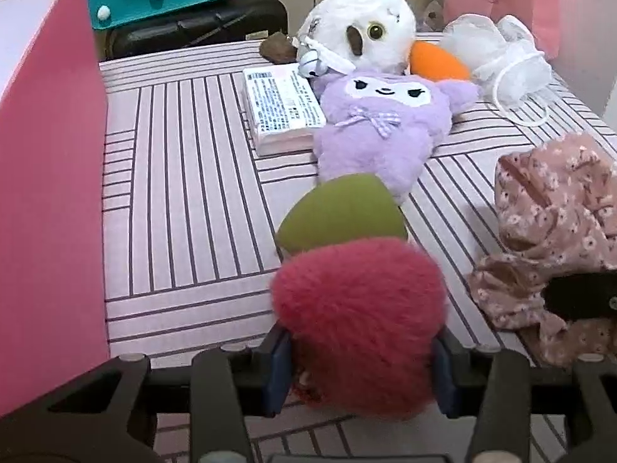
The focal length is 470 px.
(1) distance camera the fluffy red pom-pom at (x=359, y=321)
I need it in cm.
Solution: ~12.6 cm
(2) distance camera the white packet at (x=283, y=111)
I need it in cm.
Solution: ~25.6 cm
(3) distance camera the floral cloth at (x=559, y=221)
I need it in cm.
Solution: ~17.2 cm
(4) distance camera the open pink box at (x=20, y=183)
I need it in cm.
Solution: ~10.5 cm
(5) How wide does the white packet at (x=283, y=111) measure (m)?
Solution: ~0.043 m
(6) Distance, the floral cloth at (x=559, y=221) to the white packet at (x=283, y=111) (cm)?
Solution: ~15.9 cm
